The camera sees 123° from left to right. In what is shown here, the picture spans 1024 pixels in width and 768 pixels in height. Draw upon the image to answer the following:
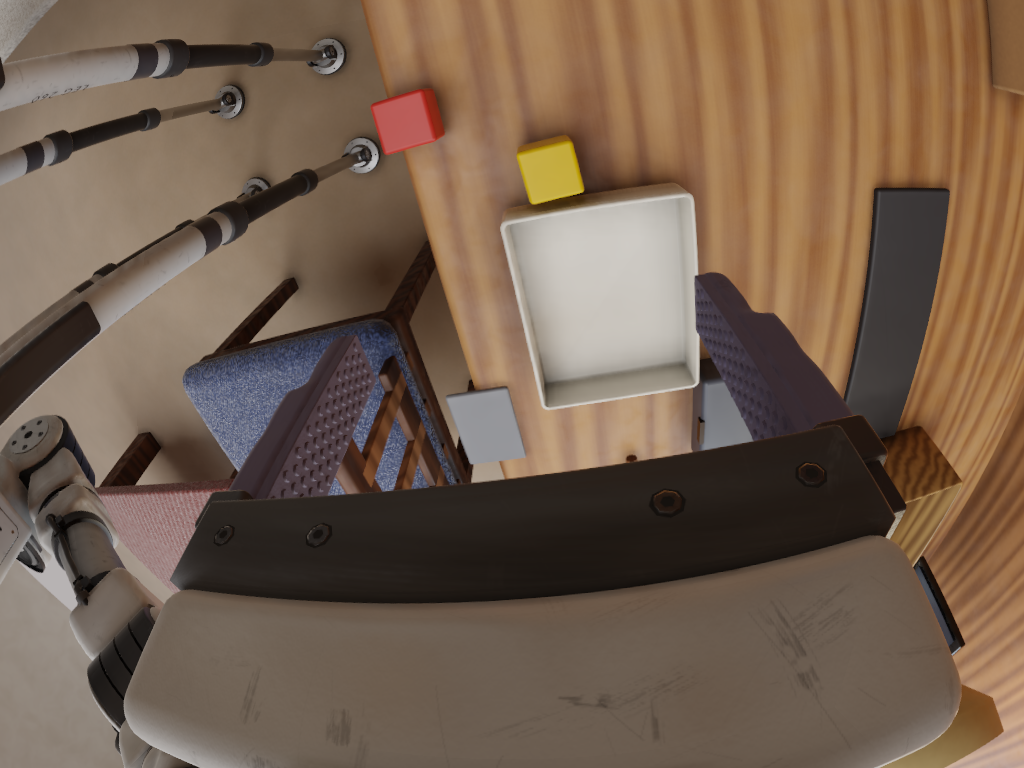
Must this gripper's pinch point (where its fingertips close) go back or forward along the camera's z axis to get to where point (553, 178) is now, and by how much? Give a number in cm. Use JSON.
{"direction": "forward", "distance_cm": 23.6}

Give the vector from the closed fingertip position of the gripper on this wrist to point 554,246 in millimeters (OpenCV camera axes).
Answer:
(39, -122, 319)

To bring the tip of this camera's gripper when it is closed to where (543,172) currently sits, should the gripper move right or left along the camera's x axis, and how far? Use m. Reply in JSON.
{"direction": "right", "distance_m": 0.023}

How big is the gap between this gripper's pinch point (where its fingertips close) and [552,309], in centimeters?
36.9

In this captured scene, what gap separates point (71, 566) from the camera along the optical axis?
252 mm

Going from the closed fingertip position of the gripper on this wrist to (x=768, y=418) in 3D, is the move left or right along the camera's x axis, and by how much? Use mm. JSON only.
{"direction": "right", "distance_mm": 51}

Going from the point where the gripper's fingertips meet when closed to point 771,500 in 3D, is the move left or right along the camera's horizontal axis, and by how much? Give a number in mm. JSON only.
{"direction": "right", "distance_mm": 29}

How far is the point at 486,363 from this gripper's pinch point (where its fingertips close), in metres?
0.41

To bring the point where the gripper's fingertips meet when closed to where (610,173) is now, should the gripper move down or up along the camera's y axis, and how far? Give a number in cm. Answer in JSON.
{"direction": "up", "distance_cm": 18.7}

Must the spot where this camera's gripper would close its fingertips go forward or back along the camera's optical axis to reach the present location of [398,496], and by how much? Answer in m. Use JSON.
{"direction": "back", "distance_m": 0.082}

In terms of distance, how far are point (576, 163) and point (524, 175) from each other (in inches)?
1.82

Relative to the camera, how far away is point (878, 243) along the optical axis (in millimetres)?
427

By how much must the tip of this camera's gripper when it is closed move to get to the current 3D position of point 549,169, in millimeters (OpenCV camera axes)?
(28, -167, 231)

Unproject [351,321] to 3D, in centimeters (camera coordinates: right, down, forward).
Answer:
(-30.0, -11.7, 85.5)

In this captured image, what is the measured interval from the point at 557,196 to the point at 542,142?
55 millimetres

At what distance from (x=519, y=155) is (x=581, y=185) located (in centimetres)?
6.0

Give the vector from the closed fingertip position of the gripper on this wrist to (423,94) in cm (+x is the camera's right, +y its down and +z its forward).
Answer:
(-7.8, -22.6, 19.5)

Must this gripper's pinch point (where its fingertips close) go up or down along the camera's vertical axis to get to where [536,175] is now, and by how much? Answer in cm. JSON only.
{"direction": "up", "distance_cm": 16.3}

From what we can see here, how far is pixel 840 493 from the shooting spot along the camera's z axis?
51 millimetres

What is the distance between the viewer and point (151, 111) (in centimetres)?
67.5
